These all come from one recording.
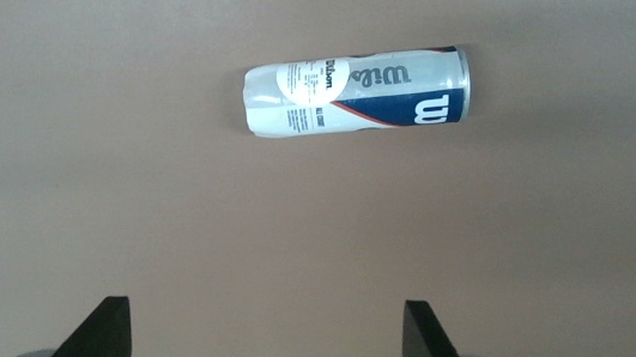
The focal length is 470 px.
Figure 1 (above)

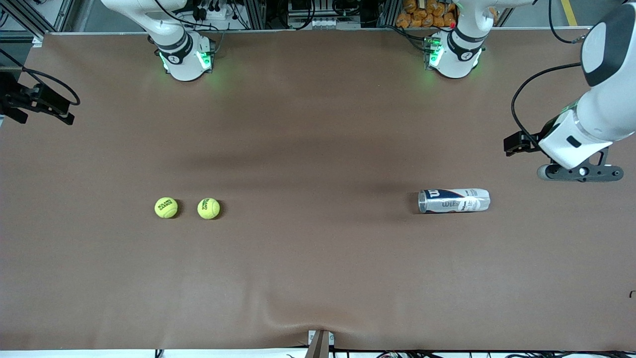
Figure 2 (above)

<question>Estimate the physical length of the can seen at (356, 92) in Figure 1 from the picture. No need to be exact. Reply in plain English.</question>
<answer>Approximately 21 centimetres.</answer>
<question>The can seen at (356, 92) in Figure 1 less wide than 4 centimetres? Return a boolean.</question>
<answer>False</answer>
